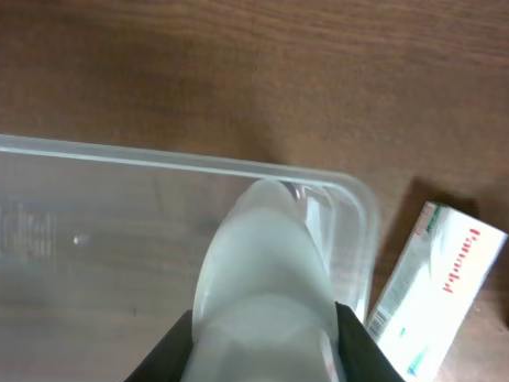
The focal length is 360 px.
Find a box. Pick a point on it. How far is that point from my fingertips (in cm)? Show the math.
Where the fingertips would meet: at (247, 328), depth ≈ 9.5 cm
Box: at (453, 247), depth ≈ 24.3 cm
Forward = object depth − fingertip depth = 24.3 − 9.5 = 14.8 cm
Right of the fingertips ≈ 14.1 cm
Down from the fingertips ≈ 0.0 cm
Distance = √(forward² + right² + down²) = √(14.8² + 14.1² + 0.0²) = 20.4 cm
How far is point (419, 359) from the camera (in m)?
0.255
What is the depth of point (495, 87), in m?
0.257
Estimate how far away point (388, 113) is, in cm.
25.3
